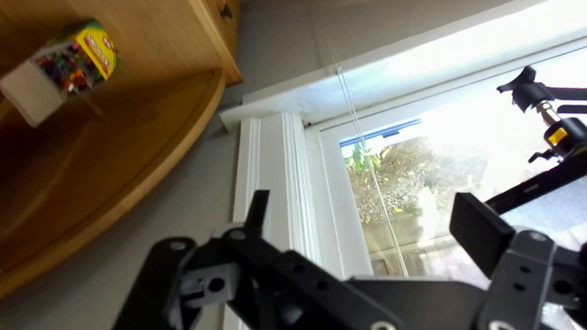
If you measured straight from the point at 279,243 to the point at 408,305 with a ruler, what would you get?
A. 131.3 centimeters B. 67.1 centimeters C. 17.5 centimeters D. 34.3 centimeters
D

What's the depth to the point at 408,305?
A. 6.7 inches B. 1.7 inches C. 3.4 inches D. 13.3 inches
C

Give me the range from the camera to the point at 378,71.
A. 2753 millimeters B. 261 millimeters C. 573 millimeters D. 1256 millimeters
C

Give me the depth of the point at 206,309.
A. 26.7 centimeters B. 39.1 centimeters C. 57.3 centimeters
B

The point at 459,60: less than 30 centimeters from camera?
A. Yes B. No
B

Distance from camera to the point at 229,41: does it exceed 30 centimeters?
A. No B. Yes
B

